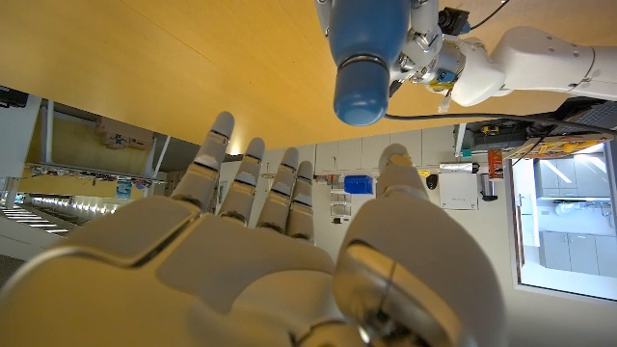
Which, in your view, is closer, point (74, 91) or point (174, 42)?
point (174, 42)

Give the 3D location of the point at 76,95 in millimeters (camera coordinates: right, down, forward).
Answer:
(-1082, -363, 1014)

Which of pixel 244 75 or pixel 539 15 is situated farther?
pixel 244 75

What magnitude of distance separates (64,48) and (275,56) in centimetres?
68.1

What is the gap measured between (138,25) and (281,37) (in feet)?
1.246

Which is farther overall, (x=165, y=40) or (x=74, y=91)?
(x=74, y=91)

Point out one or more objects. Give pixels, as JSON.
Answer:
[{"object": "cap", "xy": [362, 82]}]

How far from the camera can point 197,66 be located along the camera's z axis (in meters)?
0.724

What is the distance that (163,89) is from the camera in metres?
0.892

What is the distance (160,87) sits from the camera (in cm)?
87.8

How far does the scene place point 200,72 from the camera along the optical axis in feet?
2.490

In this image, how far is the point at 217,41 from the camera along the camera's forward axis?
24.63 inches

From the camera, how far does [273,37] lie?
0.602 metres

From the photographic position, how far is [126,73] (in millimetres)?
806

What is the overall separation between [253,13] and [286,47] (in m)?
0.130

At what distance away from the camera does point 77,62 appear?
0.756 m

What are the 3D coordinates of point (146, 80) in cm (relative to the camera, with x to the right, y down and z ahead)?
(-62.5, -35.8, 84.2)

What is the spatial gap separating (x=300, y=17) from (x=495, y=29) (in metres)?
0.510
